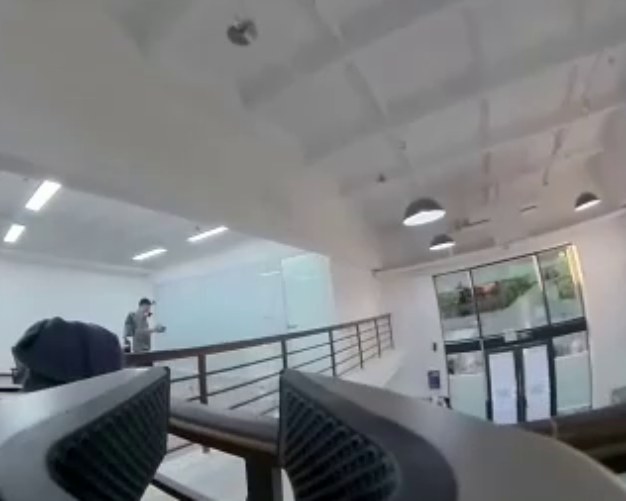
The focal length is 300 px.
Input: How far is pixel [430, 303] from where the picture was taken?
Output: 7.33 m.
Input: How far is pixel [270, 276] from where the picture was taken?
Output: 5.73 m.
Input: How far is pixel [181, 127] from where the picture was taken?
Output: 2.32 m.
Input: How far is pixel [460, 228] from where the picture was taken?
Output: 6.30 m.
Input: How far is pixel [139, 6] from where the picture was taken?
Output: 1.63 m.
